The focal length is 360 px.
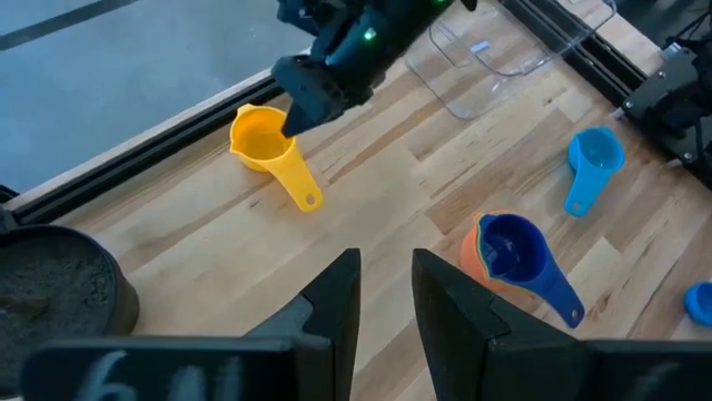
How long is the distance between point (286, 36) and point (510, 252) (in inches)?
58.91

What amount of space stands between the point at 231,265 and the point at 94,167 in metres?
0.184

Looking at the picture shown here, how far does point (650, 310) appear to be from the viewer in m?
0.444

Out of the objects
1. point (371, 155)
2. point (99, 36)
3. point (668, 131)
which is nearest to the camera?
point (371, 155)

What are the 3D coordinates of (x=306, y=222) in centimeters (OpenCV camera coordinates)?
(-6.0, 2.1, 41.7)

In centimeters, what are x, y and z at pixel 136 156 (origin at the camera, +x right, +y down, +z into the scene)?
(-25.0, -5.3, 40.2)

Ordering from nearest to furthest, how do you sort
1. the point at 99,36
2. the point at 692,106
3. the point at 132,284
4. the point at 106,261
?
the point at 106,261 → the point at 132,284 → the point at 692,106 → the point at 99,36

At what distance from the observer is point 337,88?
0.947 feet

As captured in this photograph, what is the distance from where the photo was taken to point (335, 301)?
0.071 m

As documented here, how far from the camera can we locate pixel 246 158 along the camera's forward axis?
0.395 meters

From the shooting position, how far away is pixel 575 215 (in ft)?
1.507

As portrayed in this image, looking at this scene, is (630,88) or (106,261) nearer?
(106,261)

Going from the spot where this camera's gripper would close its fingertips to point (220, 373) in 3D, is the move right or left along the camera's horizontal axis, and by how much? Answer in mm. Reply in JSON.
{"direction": "left", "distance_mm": 24}

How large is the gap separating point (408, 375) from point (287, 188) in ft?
0.770

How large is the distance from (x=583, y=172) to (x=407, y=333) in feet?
1.026

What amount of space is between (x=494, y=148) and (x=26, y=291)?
0.518 m

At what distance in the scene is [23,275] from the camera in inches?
10.89

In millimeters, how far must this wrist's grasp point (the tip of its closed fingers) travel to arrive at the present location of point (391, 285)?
306

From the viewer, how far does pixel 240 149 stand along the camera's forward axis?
407 mm

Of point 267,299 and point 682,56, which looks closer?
point 267,299

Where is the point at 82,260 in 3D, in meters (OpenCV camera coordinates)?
(-0.221, 0.045, 0.285)

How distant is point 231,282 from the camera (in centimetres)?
38.0

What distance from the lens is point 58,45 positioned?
1.412m

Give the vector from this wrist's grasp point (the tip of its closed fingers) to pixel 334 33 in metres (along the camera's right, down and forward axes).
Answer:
(-0.031, -0.164, 0.197)

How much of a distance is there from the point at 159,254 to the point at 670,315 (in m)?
0.610

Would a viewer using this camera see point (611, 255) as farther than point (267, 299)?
Yes

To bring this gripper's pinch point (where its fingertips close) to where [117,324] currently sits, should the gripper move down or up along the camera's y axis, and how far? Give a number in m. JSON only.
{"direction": "down", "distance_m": 0.078}
